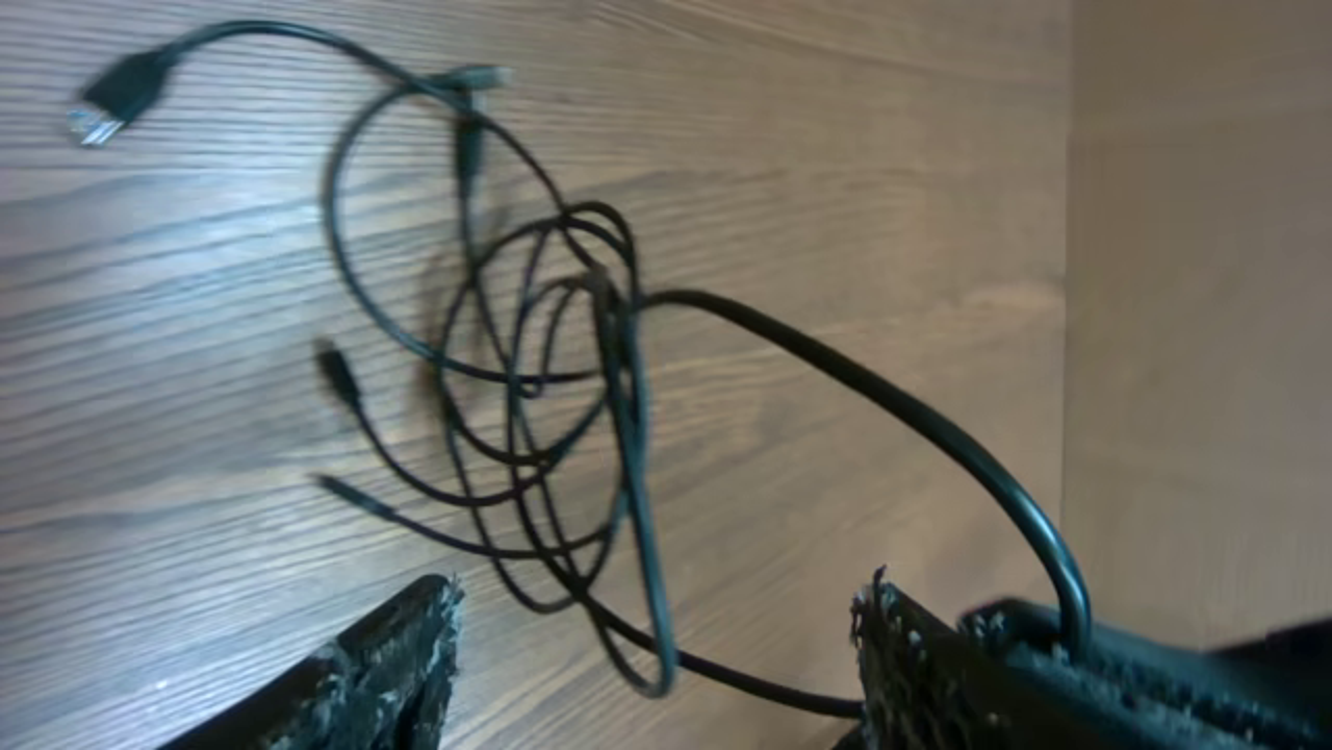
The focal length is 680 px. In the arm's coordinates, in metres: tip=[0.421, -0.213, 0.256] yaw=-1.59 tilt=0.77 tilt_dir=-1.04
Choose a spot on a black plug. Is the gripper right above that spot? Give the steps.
Black plug: at (121, 92)
Where the gripper would land: (286, 410)
Offset right in the picture: about -0.051 m
Offset up in the picture: about 0.124 m
Picture right, in the arm's axes = (cos(yaw), sin(yaw)) = (cos(-1.59), sin(-1.59)) = (-0.019, -1.000)
Picture up, in the arm's axes = (-sin(yaw), cos(yaw)) = (1.000, -0.019)
Move = offset right * picture right + offset up * picture up = -0.051 * (-0.019, -1.000) + 0.124 * (1.000, -0.019) = (0.125, 0.049) m
Target = tip + move = (0.421, -0.213) + (0.125, 0.049) = (0.546, -0.164) m
Length of the move = sqrt(0.125^2 + 0.049^2) = 0.134 m
Lined up (within 0.02 m)? 0.134 >= 0.02, so no
